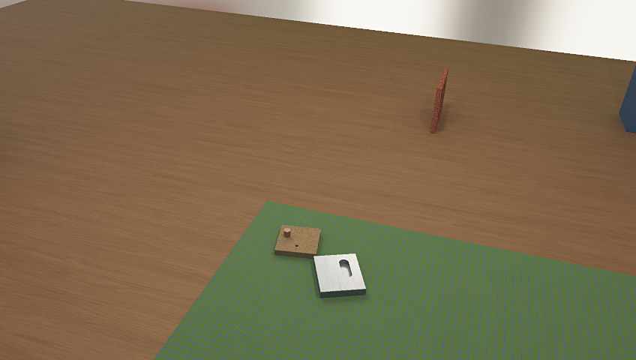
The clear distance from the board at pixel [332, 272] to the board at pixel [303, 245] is 0.6cm.
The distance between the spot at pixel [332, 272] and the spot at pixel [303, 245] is 8.2cm.
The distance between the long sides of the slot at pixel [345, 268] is 1.6cm.
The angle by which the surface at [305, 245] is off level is 0 deg.
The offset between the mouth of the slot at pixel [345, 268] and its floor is 0.7cm.
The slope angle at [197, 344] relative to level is 0 deg.
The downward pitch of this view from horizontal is 32 deg.
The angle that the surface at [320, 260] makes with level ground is 0 deg.
